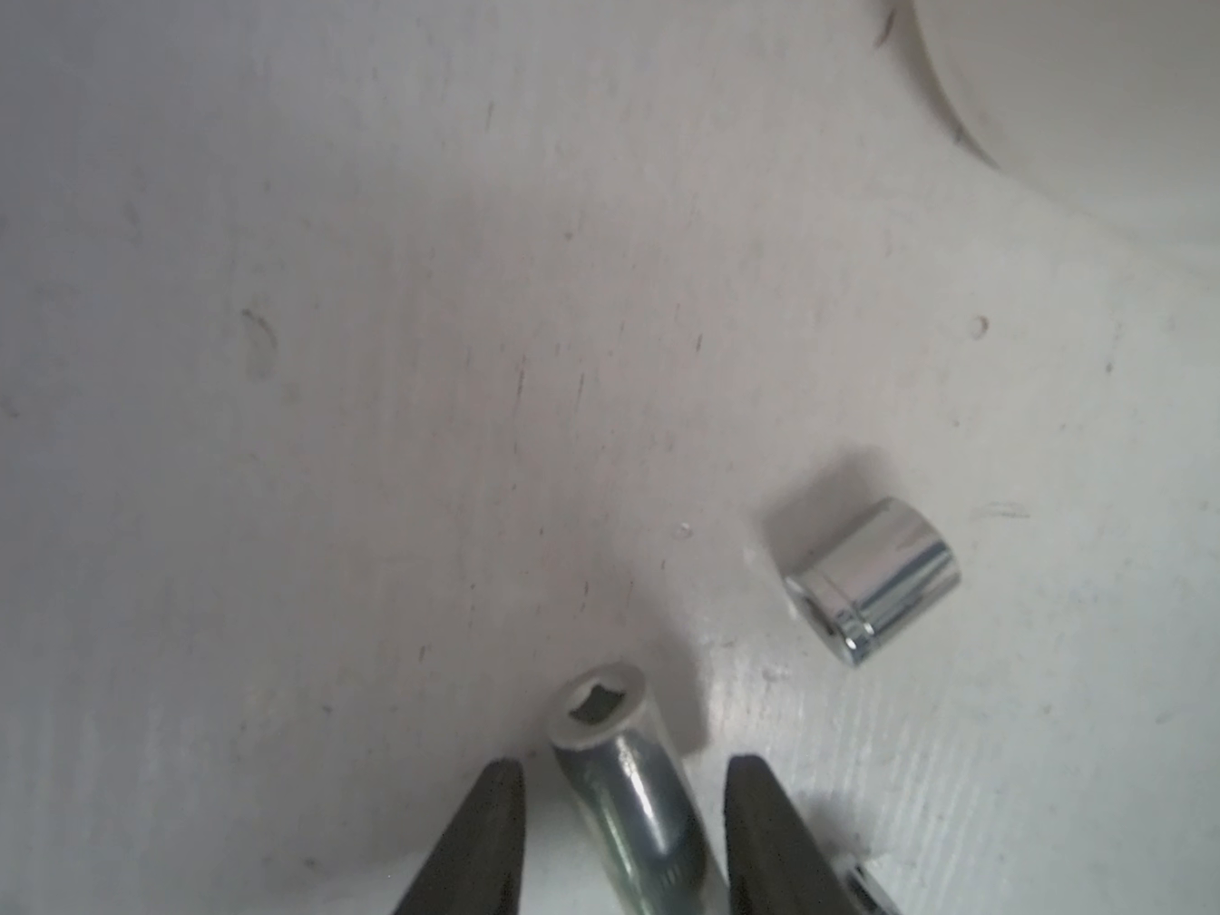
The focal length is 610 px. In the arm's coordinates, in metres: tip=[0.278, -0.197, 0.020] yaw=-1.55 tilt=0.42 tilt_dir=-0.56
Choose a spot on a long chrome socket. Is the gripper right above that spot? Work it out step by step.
Long chrome socket: pixel (621, 776)
Spot straight below the gripper: (583, 763)
Error right in the picture ≈ 0.004 m
Error up in the picture ≈ 0.003 m
Picture right, in the arm's axes = (cos(yaw), sin(yaw)) = (cos(-1.55), sin(-1.55)) = (0.021, -1.000)
Picture up, in the arm's axes = (-sin(yaw), cos(yaw)) = (1.000, 0.021)
Move = error right × picture right + error up × picture up = 0.004 × (0.021, -1.000) + 0.003 × (1.000, 0.021) = (0.003, -0.004) m
Target = tip + move = (0.278, -0.197) + (0.003, -0.004) = (0.281, -0.201) m
Length of the move = √(0.003² + (-0.004)²) = 0.005 m
Lined up (within 0.02 m)? 0.005 < 0.02, so yes
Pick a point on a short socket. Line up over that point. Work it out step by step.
Short socket: pixel (871, 581)
Spot straight below the gripper: (583, 763)
Error right in the picture ≈ 0.047 m
Error up in the picture ≈ 0.025 m
Picture right, in the arm's axes = (cos(yaw), sin(yaw)) = (cos(-1.55), sin(-1.55)) = (0.021, -1.000)
Picture up, in the arm's axes = (-sin(yaw), cos(yaw)) = (1.000, 0.021)
Move = error right × picture right + error up × picture up = 0.047 × (0.021, -1.000) + 0.025 × (1.000, 0.021) = (0.026, -0.046) m
Target = tip + move = (0.278, -0.197) + (0.026, -0.046) = (0.304, -0.243) m
Length of the move = √(0.026² + (-0.046)²) = 0.053 m
Lined up to begin with (within 0.02 m)? 0.053 ≥ 0.02, so no
